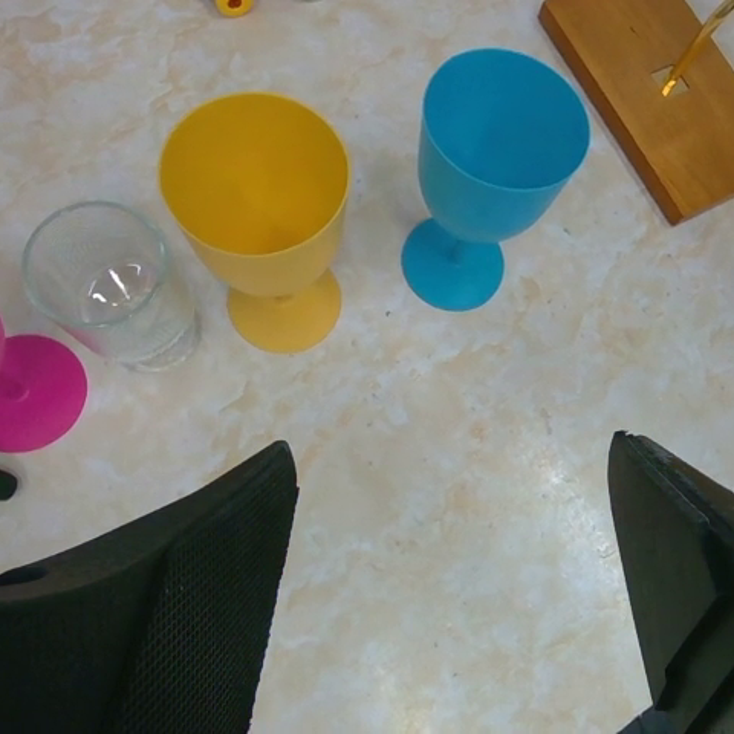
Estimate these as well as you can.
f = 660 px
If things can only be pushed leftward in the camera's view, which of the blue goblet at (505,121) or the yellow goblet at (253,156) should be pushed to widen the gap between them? the yellow goblet
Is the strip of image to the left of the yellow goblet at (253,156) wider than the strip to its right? no
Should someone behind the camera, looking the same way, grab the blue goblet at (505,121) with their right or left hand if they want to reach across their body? left
